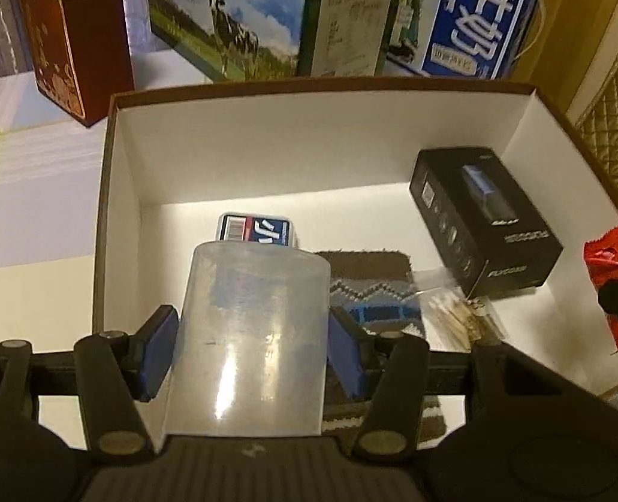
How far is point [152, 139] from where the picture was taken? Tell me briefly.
The depth is 261mm.
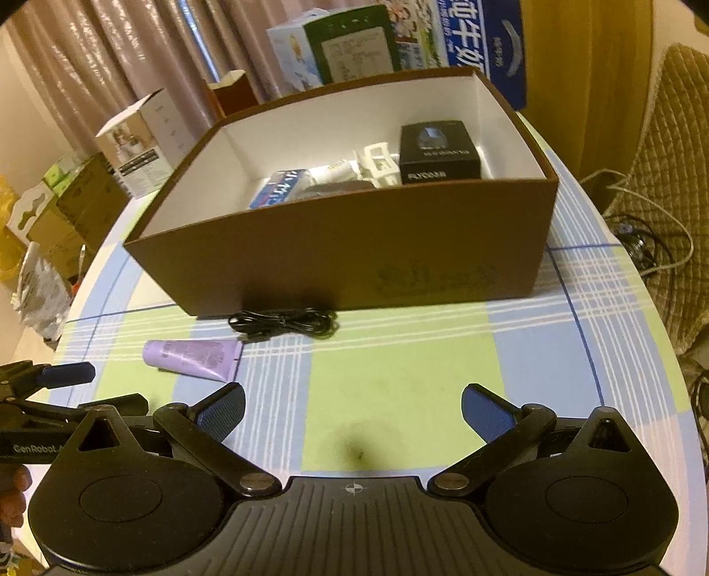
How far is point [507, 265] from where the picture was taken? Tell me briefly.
The depth is 207mm.
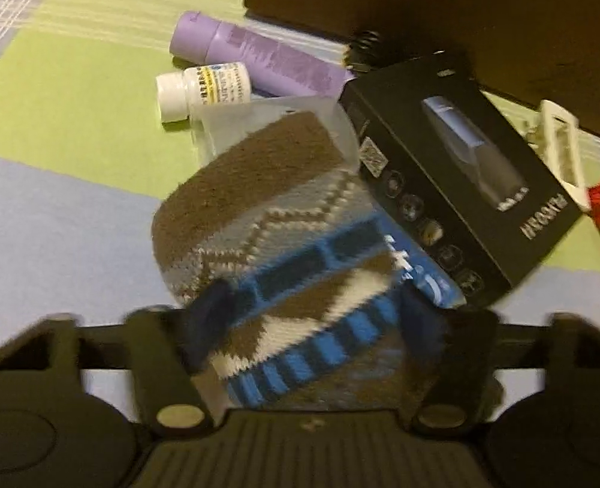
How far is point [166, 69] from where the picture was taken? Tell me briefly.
The depth is 218mm.
